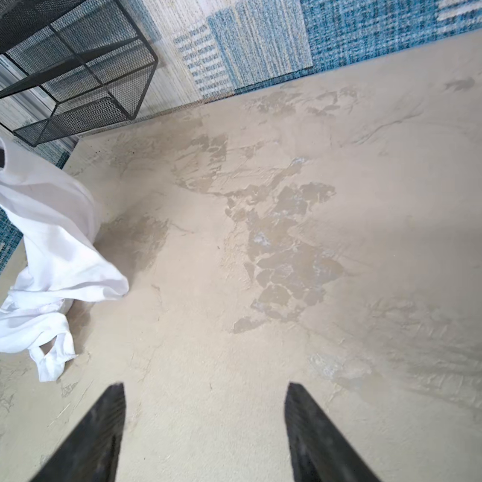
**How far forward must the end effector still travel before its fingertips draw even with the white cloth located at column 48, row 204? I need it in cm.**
Approx. 22.2 centimeters.

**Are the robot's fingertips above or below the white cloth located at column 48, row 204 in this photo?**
In the photo, the robot's fingertips are below the white cloth located at column 48, row 204.

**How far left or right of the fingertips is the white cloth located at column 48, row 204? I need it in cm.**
Probably 15.8 centimeters left.

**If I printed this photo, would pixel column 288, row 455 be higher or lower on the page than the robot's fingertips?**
In the photo, pixel column 288, row 455 appears lower than the robot's fingertips.

